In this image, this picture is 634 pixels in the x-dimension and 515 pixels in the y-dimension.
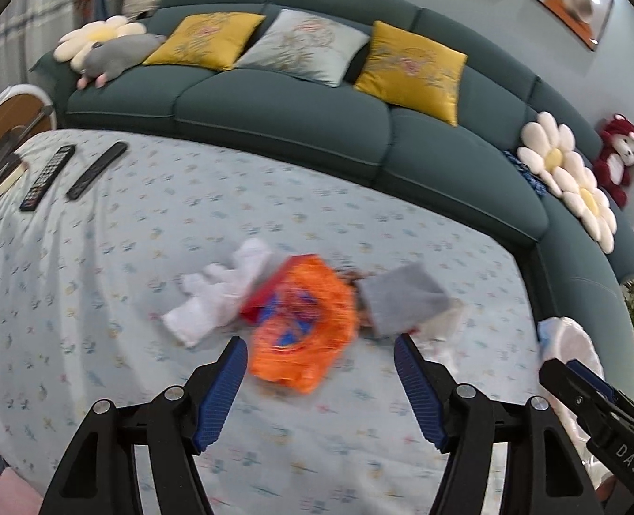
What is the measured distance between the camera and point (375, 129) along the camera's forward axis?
74.9cm

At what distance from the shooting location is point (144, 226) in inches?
11.83

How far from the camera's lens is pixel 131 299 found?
0.793 ft

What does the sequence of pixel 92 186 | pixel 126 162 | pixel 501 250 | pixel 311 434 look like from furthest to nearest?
pixel 501 250, pixel 126 162, pixel 92 186, pixel 311 434

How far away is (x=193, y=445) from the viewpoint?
0.192 ft

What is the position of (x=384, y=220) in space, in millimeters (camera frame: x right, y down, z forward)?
(103, -56, 405)

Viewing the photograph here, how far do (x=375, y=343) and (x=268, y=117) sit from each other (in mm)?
699

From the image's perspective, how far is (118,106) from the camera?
682 mm

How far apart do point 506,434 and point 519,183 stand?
108.1 cm

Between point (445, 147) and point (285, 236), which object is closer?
point (285, 236)

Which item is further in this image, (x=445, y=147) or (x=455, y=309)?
(x=445, y=147)

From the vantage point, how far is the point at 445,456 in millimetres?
210

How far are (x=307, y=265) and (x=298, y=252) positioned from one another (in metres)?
0.073

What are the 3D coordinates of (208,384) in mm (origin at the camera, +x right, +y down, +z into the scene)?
(-38, 44, 81)

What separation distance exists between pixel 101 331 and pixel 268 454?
8.17 inches

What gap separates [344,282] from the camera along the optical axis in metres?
0.305

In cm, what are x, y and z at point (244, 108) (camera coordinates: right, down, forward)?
(-21.7, -45.0, 71.2)

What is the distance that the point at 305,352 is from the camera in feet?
0.792

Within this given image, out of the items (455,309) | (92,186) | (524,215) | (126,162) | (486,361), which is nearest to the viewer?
(455,309)

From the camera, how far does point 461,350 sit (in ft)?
0.970

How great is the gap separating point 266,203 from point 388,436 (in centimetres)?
32.5

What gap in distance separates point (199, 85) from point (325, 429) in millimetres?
1004

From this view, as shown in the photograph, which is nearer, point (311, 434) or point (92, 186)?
point (311, 434)
